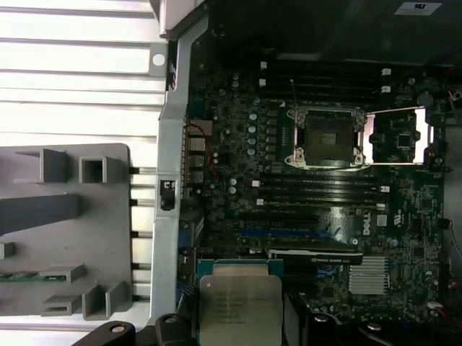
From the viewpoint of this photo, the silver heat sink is 33 cm away.
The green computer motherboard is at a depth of 34 cm.
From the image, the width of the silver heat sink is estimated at 5 cm.
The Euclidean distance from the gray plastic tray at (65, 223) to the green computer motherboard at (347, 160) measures 35 cm.
